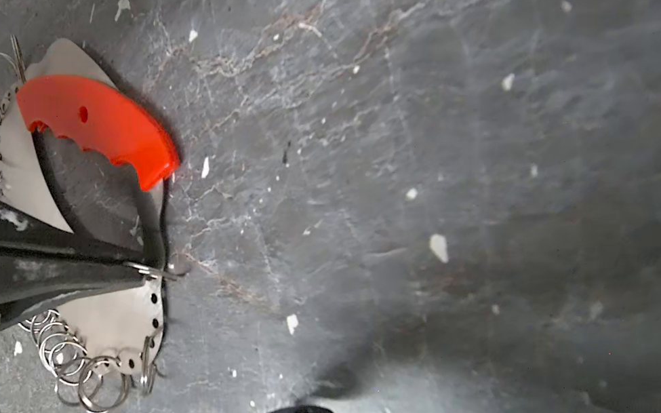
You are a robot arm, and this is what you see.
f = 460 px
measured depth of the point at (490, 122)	12 centimetres
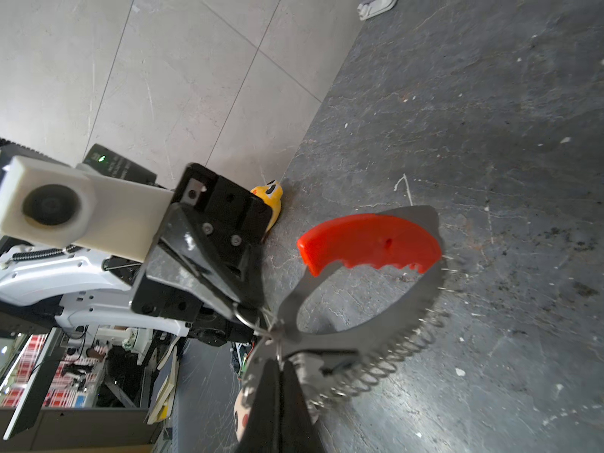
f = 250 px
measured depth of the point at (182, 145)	62 centimetres
